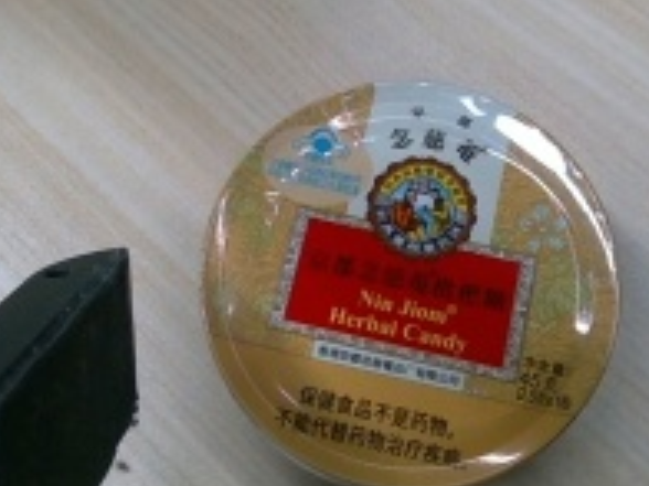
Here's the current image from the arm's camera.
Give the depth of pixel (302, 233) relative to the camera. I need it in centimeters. 12.1 cm
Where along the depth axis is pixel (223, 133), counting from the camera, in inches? 6.0 in
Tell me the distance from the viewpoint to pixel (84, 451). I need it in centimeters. 8.1 cm
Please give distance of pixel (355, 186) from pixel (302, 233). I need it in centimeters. 1.2 cm
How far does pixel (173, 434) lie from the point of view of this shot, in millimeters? 139 mm
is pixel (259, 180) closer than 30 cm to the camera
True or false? true
